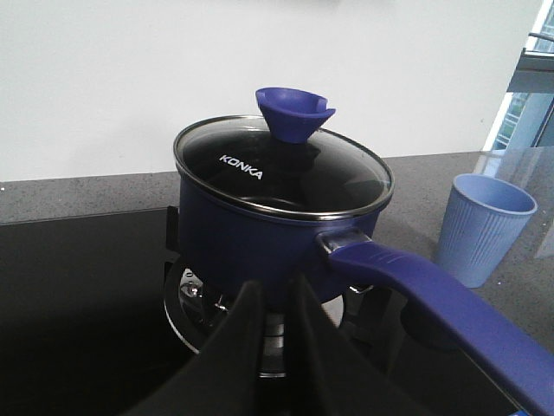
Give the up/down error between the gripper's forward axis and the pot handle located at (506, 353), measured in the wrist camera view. 0.050m down
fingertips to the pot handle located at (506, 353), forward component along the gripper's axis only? 0.041m
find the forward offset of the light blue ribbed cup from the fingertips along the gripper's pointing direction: 0.277m
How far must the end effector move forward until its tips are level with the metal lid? 0.168m
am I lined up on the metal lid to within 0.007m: no
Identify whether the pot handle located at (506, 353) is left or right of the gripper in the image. right
